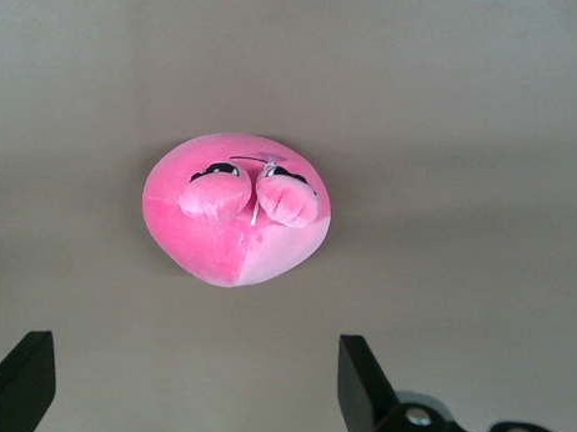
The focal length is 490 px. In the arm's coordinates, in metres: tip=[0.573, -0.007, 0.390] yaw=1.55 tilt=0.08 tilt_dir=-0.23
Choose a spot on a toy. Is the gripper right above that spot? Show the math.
Toy: pixel (235, 206)
Where the gripper would land: (220, 200)
Error right in the image ~ 0.011 m
Error up in the image ~ -0.006 m
Image right, in the arm's axes = (cos(yaw), sin(yaw)) = (cos(1.55), sin(1.55)) = (0.021, 1.000)
Image up, in the arm's axes = (-sin(yaw), cos(yaw)) = (-1.000, 0.021)
Move = error right * image right + error up * image up = 0.011 * (0.021, 1.000) + (-0.006) * (-1.000, 0.021) = (0.006, 0.011) m
Target = tip + move = (0.573, -0.007) + (0.006, 0.011) = (0.579, 0.004) m
Distance to move = sqrt(0.006**2 + 0.011**2) = 0.013 m
Lined up (within 0.02 m)? 0.013 < 0.02, so yes
